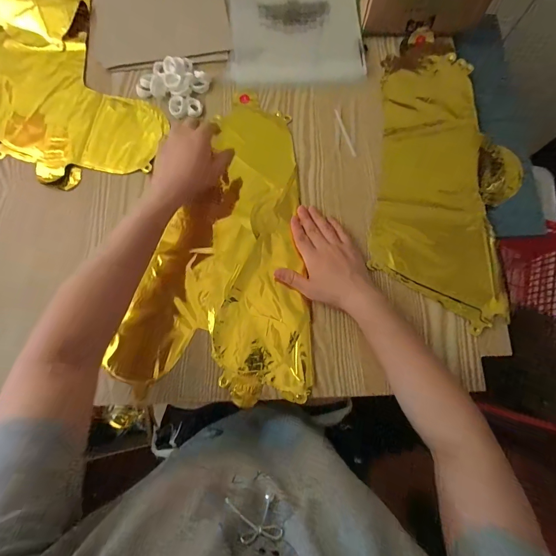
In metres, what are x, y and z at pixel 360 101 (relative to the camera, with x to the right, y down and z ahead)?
(0.125, -0.269, 0.481)

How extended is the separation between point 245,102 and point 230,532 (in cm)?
51.7

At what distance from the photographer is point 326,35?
536 mm

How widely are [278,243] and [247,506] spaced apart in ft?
0.953

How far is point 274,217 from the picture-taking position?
44.0 cm

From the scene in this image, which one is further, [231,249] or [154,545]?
[231,249]

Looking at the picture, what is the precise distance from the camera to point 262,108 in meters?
0.479

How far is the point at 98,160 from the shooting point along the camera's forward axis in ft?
1.509

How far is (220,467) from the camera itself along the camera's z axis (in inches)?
11.53

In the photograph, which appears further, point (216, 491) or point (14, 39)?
point (14, 39)

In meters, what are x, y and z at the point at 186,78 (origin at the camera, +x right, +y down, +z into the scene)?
(-0.137, -0.298, 0.472)

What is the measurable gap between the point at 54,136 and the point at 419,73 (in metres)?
0.570

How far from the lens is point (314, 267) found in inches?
15.87

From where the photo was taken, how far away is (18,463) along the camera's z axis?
22.2 cm

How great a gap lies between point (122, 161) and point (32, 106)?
167mm

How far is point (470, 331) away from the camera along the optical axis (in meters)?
0.413

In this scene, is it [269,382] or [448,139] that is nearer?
[269,382]

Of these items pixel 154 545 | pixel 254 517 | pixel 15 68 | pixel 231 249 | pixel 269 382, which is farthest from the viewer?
pixel 15 68

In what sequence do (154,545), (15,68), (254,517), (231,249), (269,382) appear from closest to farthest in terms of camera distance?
(154,545) < (254,517) < (269,382) < (231,249) < (15,68)

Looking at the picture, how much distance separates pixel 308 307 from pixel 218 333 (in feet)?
0.401

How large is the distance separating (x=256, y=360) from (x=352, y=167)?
0.303m

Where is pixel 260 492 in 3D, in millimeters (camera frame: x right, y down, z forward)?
(-15, 178, 262)

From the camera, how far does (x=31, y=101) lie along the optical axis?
47.5 centimetres
